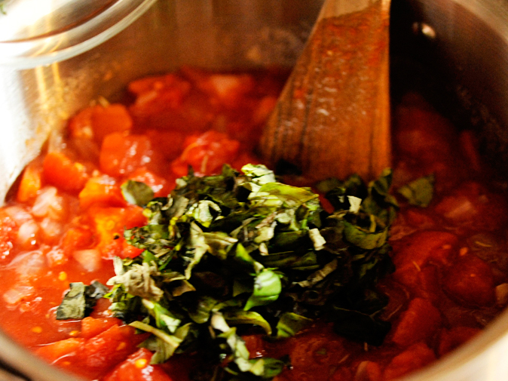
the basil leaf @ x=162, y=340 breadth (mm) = 10
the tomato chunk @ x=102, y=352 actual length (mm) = 29
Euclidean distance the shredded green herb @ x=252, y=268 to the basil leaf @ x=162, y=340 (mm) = 37
